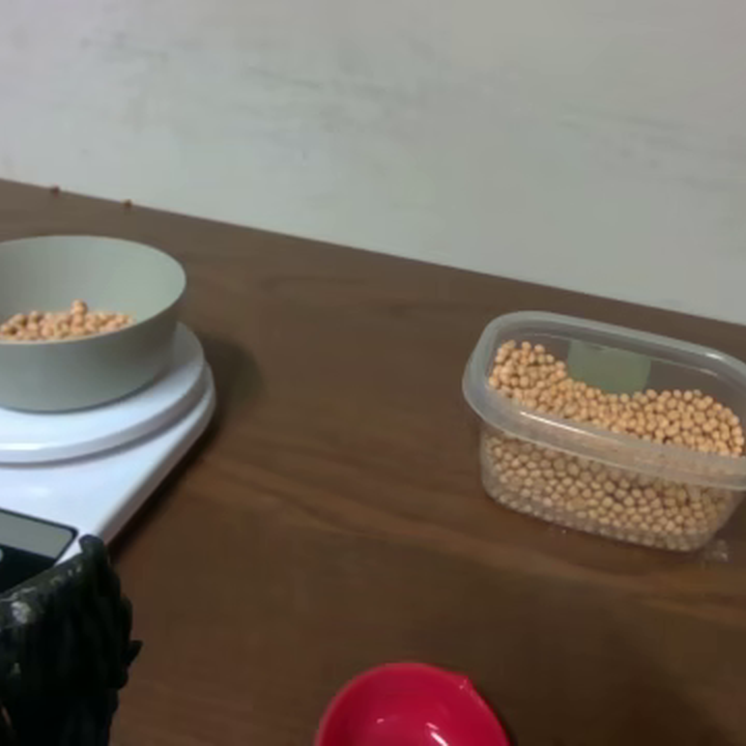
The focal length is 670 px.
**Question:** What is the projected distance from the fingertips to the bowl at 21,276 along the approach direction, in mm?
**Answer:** 273 millimetres

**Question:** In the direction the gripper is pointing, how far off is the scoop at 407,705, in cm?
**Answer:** 8.9 centimetres

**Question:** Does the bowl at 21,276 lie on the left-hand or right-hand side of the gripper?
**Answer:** left

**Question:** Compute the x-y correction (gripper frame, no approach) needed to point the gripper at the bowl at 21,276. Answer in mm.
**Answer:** left: 230 millimetres and down: 32 millimetres

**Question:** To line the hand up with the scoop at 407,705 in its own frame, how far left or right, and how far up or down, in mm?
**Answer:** left: 14 millimetres and down: 129 millimetres

